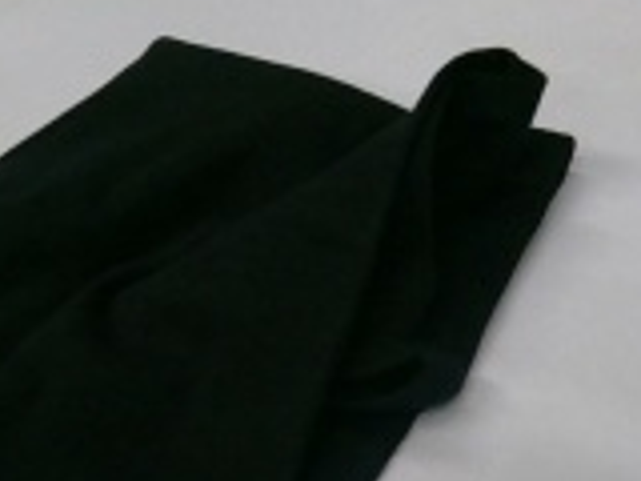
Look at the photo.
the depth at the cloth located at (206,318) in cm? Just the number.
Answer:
24.5
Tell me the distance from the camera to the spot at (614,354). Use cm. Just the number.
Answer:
21.9
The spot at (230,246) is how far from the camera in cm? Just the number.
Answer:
24.9
